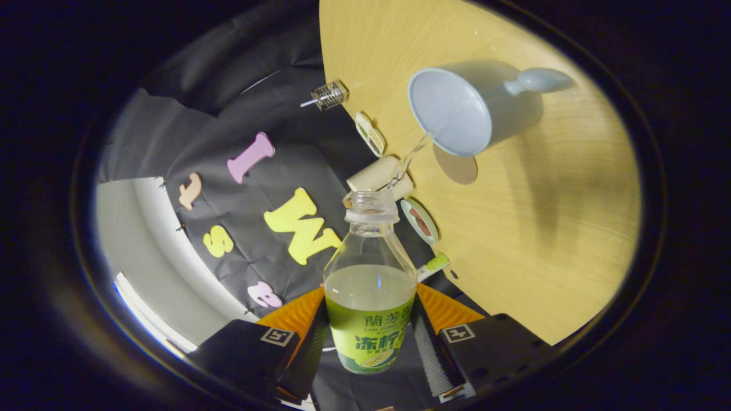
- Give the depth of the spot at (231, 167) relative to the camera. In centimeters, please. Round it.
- 72 centimeters.
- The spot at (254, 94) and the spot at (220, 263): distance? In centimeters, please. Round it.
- 112 centimeters.
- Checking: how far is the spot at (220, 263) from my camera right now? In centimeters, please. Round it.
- 77 centimeters.
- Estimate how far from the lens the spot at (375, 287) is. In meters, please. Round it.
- 0.10 meters.
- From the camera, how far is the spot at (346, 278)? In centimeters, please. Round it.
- 10 centimeters.
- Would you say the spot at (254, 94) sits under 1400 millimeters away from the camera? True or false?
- True.
